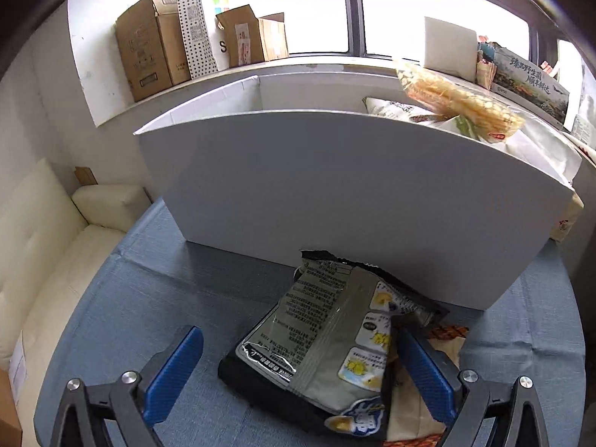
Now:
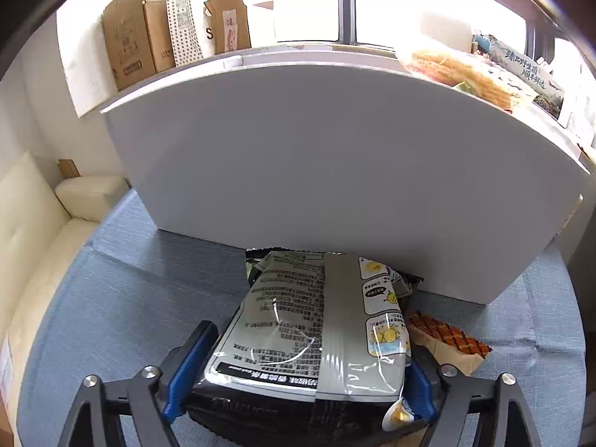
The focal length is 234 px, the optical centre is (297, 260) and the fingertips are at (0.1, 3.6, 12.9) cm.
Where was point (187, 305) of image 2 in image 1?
[216, 309]
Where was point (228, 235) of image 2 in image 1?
[254, 249]
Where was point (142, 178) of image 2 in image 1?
[172, 194]
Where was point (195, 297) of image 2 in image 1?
[224, 302]
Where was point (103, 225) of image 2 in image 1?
[130, 235]
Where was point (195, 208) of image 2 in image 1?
[225, 224]
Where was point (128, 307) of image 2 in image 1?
[159, 311]
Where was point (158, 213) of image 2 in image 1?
[187, 226]
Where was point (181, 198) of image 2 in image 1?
[212, 216]
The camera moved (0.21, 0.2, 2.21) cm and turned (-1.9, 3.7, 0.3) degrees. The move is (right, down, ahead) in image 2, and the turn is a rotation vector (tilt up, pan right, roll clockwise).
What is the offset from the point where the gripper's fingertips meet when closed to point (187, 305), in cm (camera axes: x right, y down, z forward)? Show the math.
Match in image 1: (216, 309)
Lens distortion: too large to triangulate
Estimated depth ~ 14.2 cm
Right of the camera ~ -7.4 cm
Down from the camera ~ 3.0 cm
Offset = (right, down, depth) - fingertips = (-7.4, 3.0, 14.2) - (0.1, 3.6, 12.9) = (-7.5, -0.6, 1.3) cm
Between the fingers? no
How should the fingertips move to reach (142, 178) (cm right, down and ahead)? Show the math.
Match in image 1: (172, 194)
Lens distortion: too large to triangulate
Estimated depth ~ 13.4 cm
Right of the camera ~ -11.2 cm
Down from the camera ~ -6.0 cm
Offset = (right, down, depth) - fingertips = (-11.2, -6.0, 13.4) - (0.1, 3.6, 12.9) = (-11.3, -9.6, 0.5) cm
Between the fingers? no
